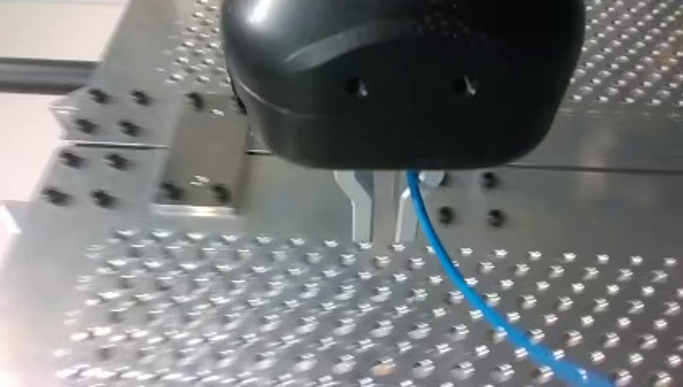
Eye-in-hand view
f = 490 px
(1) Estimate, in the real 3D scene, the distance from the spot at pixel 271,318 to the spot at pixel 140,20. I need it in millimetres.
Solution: 291 millimeters
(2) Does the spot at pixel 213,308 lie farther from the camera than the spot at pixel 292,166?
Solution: no
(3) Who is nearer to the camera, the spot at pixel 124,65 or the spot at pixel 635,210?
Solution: the spot at pixel 635,210
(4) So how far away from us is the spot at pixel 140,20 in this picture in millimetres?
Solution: 408 millimeters
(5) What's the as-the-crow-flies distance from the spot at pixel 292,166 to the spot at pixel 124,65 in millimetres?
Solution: 165 millimeters
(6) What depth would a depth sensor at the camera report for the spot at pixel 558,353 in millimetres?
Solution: 255 millimeters
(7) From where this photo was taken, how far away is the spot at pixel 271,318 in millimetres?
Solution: 262 millimeters
